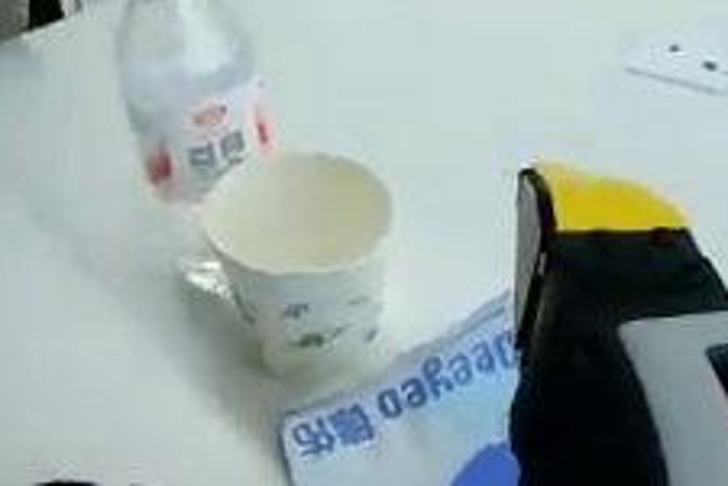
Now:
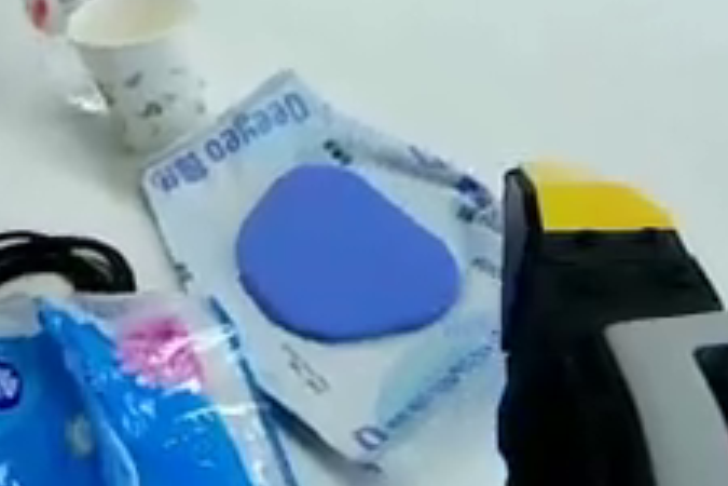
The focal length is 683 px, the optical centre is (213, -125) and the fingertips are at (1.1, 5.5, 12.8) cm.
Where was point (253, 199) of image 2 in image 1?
[440, 485]
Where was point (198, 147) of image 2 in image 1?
[368, 398]
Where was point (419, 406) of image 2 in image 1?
out of view
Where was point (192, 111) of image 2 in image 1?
[361, 339]
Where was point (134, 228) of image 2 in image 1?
out of view
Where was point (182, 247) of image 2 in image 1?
out of view
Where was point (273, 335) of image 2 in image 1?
out of view
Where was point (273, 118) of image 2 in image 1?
[475, 365]
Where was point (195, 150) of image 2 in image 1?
[363, 402]
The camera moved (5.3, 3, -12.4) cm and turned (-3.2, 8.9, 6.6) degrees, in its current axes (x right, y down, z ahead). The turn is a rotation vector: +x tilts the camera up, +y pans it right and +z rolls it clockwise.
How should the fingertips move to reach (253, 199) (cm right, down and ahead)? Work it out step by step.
Same point in image 1: (440, 485)
Lens distortion: too large to triangulate
Depth ≈ 29.8 cm
Right of the camera ≈ 1.9 cm
Down from the camera ≈ 15.4 cm
From the fingertips = (right, down, depth) - fingertips = (1.9, 15.4, 29.8) - (1.1, 5.5, 12.8) = (0.8, 9.9, 17.0) cm
Between the fingers? no
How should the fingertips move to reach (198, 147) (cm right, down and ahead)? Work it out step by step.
Same point in image 1: (368, 398)
Lens distortion: too large to triangulate
Depth ≈ 32.9 cm
Right of the camera ≈ -0.7 cm
Down from the camera ≈ 13.9 cm
From the fingertips = (right, down, depth) - fingertips = (-0.7, 13.9, 32.9) - (1.1, 5.5, 12.8) = (-1.8, 8.4, 20.1) cm
Between the fingers? no
